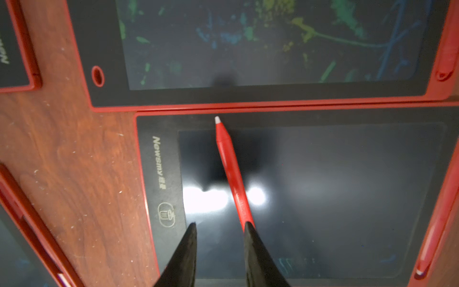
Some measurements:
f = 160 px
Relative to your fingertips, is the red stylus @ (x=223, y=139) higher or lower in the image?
Higher.
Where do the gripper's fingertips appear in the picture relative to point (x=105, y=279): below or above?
Above.
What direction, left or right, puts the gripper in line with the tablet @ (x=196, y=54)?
Left.
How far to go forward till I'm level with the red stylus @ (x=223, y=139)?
2.6 cm.
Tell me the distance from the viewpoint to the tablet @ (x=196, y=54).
9.2 cm.
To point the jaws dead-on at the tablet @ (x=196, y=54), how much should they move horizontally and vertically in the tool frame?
Left by 1.6 cm / up by 8.8 cm.
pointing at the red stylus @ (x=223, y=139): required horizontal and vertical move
Left by 0.1 cm / up by 4.6 cm.
